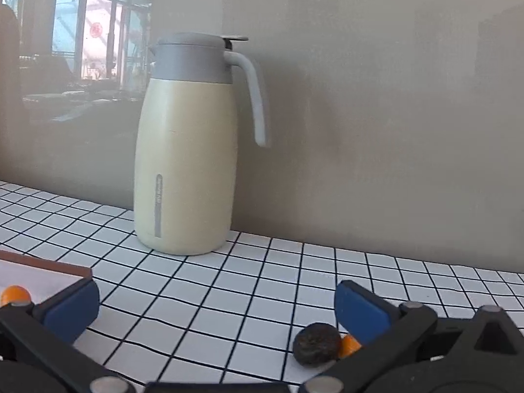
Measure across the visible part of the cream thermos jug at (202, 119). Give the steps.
Actual span ≈ 27.4 cm
Edge pixels: (196, 255), (206, 33)
Span in the image = √((206 - 196)² + (255 - 33)²) = 222 px
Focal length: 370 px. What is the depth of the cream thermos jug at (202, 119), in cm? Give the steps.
Depth = focal length × actual span / span in the image = 370 × 27.4 / 222 = 45.7 cm
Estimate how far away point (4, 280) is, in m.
0.33
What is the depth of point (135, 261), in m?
0.44
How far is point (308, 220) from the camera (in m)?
0.55
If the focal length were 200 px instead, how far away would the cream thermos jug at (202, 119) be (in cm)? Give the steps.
Depth = focal length × actual span / span in the image = 200 × 27.4 / 222 = 24.7 cm
